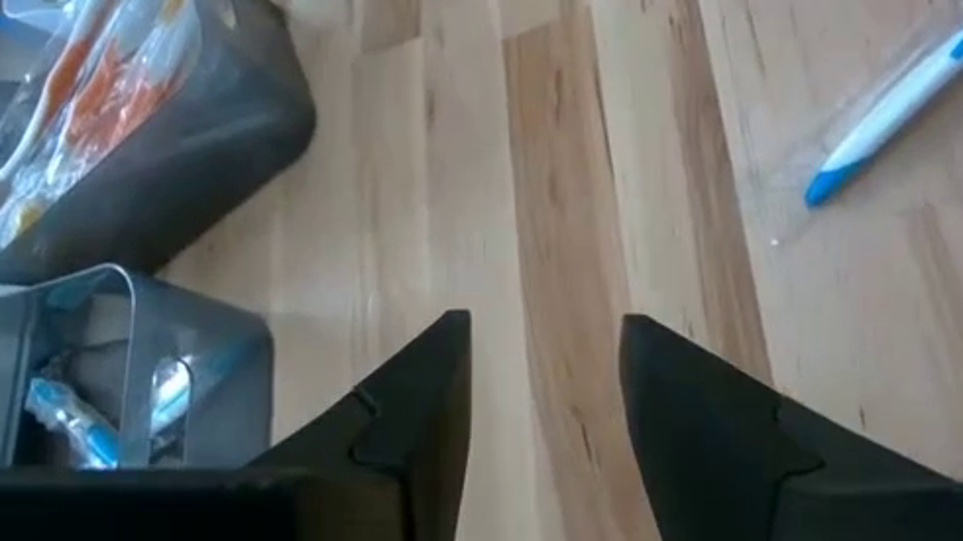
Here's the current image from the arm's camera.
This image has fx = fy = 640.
Left or right of the gripper: the white-and-blue toothbrush at (922,81)? Use a full sentence.
Answer:
In this image, the white-and-blue toothbrush at (922,81) sits on the gripper's right.
What distance is the white-and-blue toothbrush at (922,81) from the camera at? Use inches. Use a full sentence.
Answer:
From the viewpoint of this photo, the white-and-blue toothbrush at (922,81) is 8.2 inches away.
Determine, in the wrist camera frame, whether the TCP must shift up or down to point straight at the white-and-blue toothbrush at (922,81). Use a full sentence.
Answer:
To aim directly at the white-and-blue toothbrush at (922,81), the end effector must shift, in its own camera frame, up.
